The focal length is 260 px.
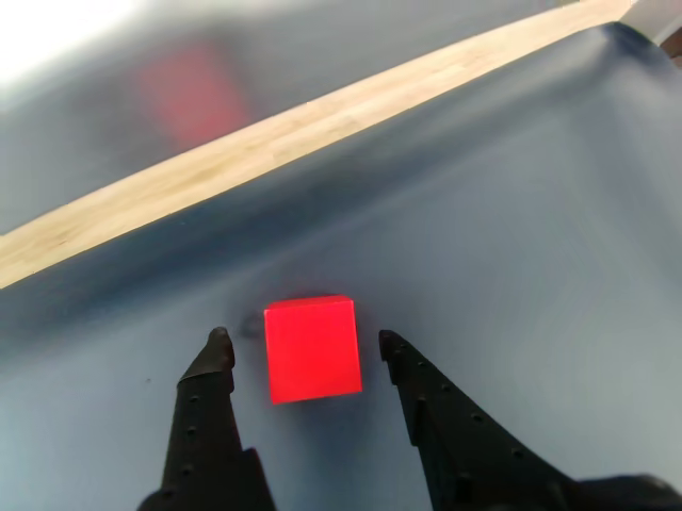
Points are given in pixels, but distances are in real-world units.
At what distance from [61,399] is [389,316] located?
0.162 meters

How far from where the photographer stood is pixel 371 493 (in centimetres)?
12.6

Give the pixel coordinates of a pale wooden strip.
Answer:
(321, 112)

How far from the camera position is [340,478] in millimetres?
126

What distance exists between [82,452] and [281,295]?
0.385 ft

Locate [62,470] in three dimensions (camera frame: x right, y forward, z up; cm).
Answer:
(-12.8, 11.9, -10.1)

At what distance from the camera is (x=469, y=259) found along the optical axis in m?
0.137

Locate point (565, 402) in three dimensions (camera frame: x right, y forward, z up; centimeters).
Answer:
(11.8, 13.2, -7.5)

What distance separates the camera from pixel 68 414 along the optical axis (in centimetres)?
12.1

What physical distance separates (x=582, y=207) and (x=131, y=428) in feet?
0.833

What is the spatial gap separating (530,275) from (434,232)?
55 millimetres

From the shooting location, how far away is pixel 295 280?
13.3 cm

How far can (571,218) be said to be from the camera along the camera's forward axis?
14.0cm

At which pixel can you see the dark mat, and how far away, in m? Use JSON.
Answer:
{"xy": [533, 267], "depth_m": 0.138}

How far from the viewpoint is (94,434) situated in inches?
4.77

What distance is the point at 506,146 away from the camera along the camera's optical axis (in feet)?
0.463
